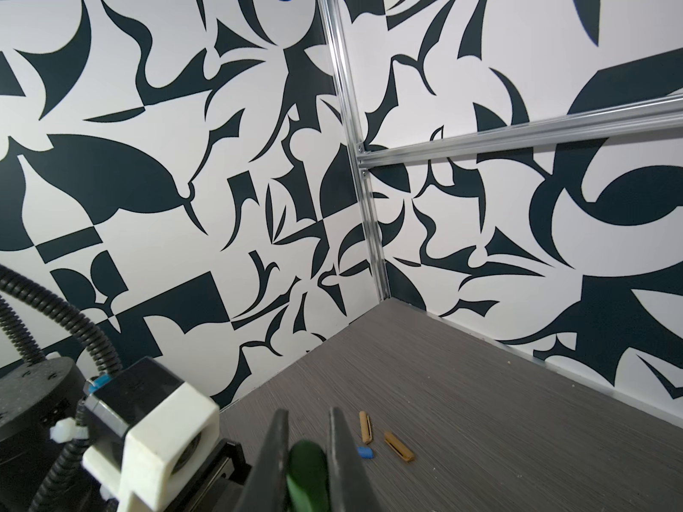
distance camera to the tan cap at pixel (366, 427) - 54 cm
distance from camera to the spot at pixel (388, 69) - 66 cm
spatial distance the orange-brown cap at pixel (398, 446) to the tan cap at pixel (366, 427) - 7 cm
